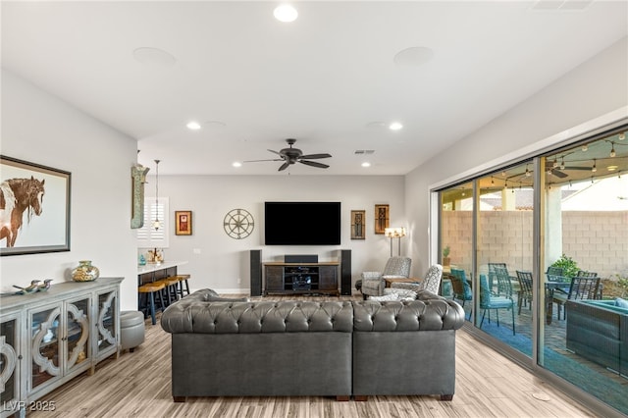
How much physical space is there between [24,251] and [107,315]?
3.52 ft

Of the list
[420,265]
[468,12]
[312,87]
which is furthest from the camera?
[420,265]

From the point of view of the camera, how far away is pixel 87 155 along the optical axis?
159 inches

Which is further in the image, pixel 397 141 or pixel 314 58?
pixel 397 141

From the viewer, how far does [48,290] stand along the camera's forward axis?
3.09m

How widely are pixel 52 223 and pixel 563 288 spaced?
5.01 meters

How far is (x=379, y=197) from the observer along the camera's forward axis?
8672mm

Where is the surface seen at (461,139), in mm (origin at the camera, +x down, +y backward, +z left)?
(-1031, -5207, -2200)

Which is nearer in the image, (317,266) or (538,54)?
(538,54)

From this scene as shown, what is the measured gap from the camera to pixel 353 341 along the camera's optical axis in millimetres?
2912

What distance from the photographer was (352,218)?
339 inches

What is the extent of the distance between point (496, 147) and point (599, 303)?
2021 mm

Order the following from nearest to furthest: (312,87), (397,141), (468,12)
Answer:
(468,12), (312,87), (397,141)

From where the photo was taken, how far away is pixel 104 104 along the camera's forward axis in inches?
147

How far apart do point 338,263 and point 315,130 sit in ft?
13.7

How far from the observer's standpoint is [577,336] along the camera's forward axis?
317cm

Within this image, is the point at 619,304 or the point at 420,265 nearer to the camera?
the point at 619,304

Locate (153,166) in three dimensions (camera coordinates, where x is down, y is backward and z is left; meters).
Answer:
(-0.91, -7.48, 3.44)

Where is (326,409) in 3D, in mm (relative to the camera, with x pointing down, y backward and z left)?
(1630, -2838, -100)

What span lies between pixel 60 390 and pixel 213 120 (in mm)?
3162

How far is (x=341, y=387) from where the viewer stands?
292 cm

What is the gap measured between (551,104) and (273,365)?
3405mm

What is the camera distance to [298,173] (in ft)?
27.4
